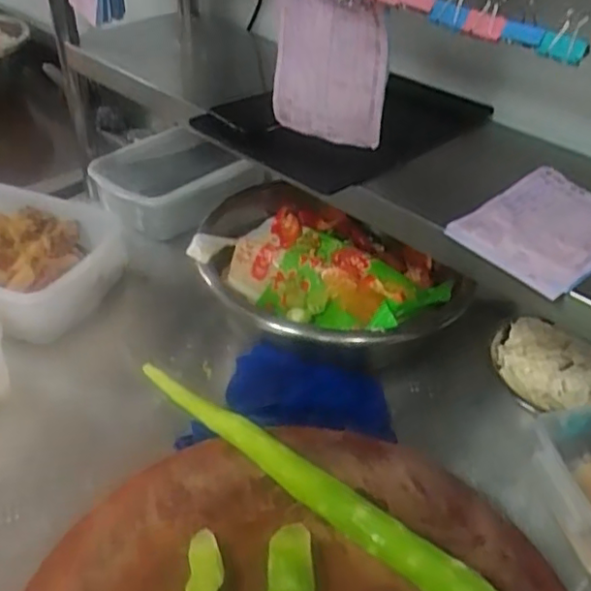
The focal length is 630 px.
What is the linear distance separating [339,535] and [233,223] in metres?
0.545

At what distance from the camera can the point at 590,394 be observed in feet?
2.596

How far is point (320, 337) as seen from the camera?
0.743 m

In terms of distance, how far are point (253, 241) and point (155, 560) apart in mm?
462

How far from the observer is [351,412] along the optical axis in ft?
2.640

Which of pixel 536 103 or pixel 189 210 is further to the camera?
pixel 189 210

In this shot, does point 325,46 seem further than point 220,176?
No

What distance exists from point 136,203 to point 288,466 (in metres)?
0.600

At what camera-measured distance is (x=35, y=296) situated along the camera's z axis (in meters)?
0.829

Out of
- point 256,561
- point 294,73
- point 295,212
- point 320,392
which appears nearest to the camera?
point 256,561

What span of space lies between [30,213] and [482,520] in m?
0.806

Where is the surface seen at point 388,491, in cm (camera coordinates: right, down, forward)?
(9.4, 19.8, 63.9)

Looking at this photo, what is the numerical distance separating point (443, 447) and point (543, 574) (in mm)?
306

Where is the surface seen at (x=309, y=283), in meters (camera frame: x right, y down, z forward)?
(0.019, -0.017, 0.867)

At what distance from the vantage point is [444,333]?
871mm

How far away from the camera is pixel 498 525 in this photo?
600mm

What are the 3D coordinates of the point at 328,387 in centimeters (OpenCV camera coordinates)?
(4.2, 11.5, 79.2)

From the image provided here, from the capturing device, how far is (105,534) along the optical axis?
0.588 m

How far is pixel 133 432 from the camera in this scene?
78.6 cm

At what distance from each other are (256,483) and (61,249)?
55.0cm

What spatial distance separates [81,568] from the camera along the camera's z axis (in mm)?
567

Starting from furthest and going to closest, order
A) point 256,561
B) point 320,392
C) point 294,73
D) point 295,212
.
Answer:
point 295,212 → point 320,392 → point 294,73 → point 256,561

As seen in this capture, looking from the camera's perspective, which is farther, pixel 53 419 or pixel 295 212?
pixel 295 212
